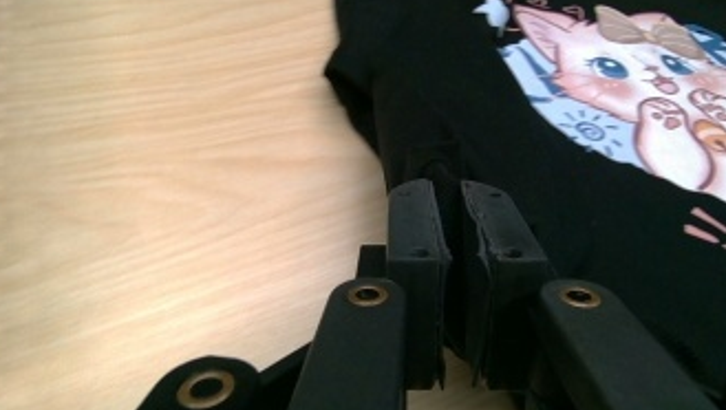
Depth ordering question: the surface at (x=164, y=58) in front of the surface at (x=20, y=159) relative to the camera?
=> no
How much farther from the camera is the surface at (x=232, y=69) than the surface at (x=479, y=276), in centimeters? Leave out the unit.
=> 14.6
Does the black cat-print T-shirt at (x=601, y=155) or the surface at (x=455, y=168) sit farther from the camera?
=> black cat-print T-shirt at (x=601, y=155)
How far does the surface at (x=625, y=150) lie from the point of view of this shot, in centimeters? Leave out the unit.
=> 21.8
